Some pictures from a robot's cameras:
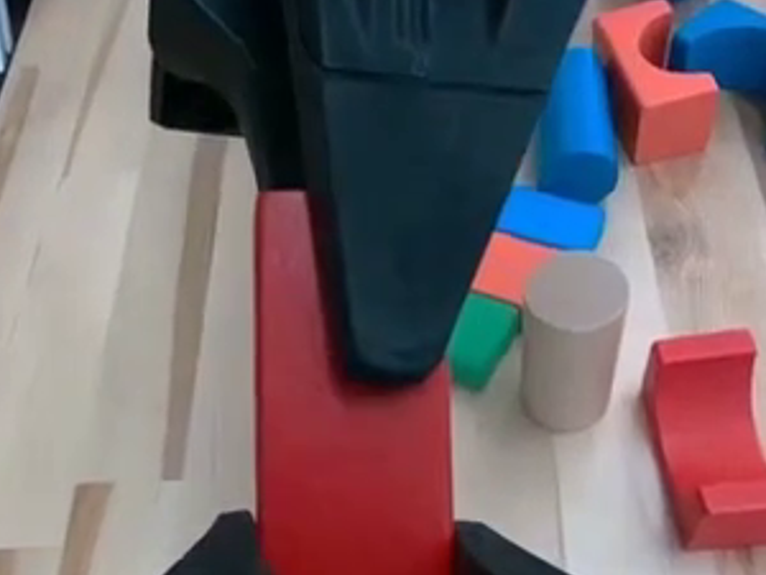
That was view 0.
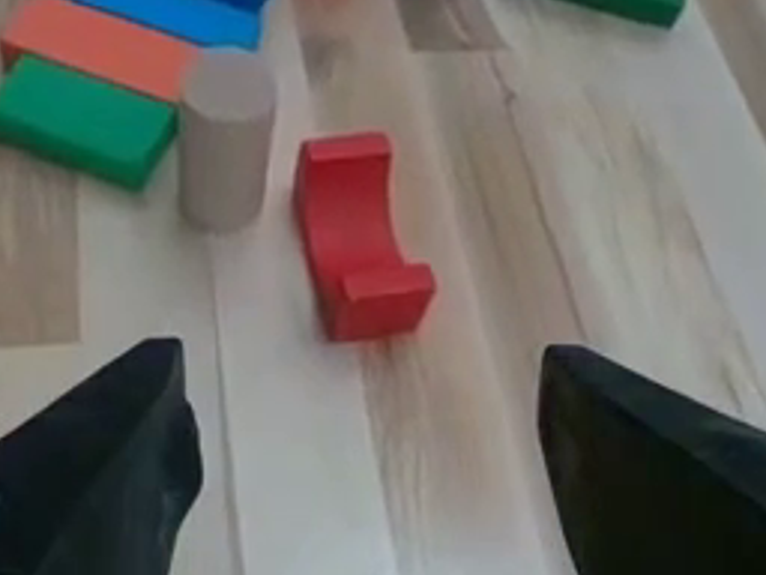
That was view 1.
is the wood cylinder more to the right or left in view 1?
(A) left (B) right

(A)

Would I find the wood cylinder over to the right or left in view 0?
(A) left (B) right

(B)

